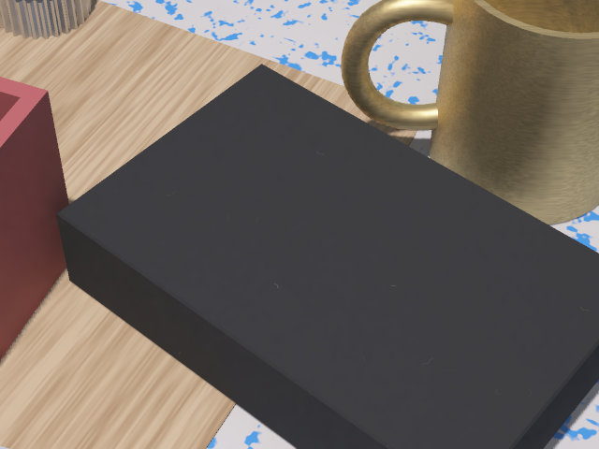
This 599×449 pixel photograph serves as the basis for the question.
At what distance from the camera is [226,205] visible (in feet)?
1.238

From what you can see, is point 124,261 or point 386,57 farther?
point 386,57

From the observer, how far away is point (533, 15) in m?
0.437

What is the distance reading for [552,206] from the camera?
415 mm

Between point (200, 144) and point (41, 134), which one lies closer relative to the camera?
point (41, 134)

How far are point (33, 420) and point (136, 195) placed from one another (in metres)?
0.079

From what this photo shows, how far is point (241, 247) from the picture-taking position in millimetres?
365

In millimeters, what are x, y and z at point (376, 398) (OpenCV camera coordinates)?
(22, 50, 327)

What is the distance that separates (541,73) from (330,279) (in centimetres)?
9.6

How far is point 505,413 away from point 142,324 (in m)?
0.125

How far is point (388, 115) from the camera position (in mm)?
424

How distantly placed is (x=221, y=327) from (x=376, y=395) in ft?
0.168

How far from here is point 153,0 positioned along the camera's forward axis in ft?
1.678

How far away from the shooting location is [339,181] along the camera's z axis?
386 mm

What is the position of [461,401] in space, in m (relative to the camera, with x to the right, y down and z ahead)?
(0.046, 0.051, 0.327)

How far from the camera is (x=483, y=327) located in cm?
34.5

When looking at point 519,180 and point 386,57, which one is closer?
point 519,180
